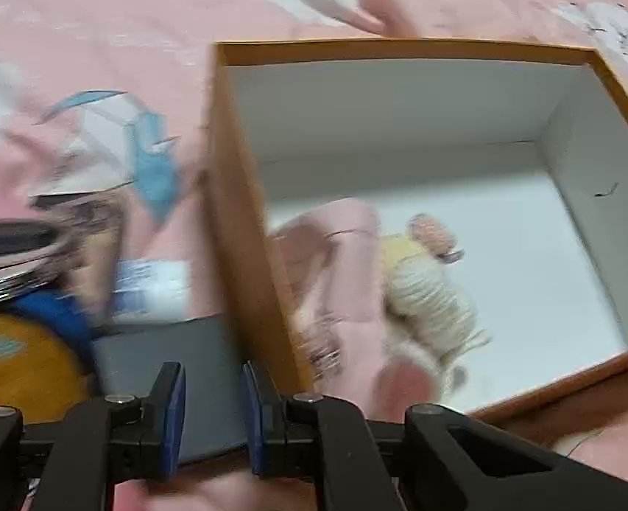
**Question:** What's the distance from my viewpoint to pixel (231, 261), in inches? Answer in a sentence.
**Answer:** Its depth is about 12.3 in.

**Question:** Who is nearer to the camera, the orange box at (254, 231) or the white tube at (151, 287)? Answer in a sentence.
**Answer:** The closer one is the orange box.

**Question:** Is the gap between the camera and the pink pouch at (335, 254) smaller than 4.2 in? Write 1 for yes and 0 for no.
**Answer:** 0

**Question:** Of the dark grey flat case at (213, 378) and pixel (510, 116), is the latter farther from the camera? Write 1 for yes and 0 for no.
**Answer:** 1

**Question:** Check if pixel (492, 381) is closer to camera than pixel (580, 422). Write 1 for yes and 0 for no.
**Answer:** 0

**Question:** how far is the orange box at (254, 231) from the pink pouch at (335, 254) in real life
Give it in inches. Tell me briefly.
**Answer:** Best guess: 1.6 in.

